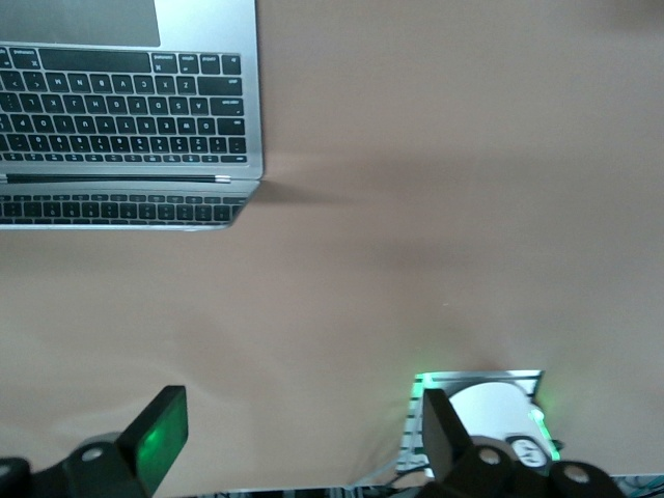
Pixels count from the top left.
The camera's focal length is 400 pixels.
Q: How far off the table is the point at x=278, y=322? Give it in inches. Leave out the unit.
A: 0.0
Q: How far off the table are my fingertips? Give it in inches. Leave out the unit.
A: 11.9
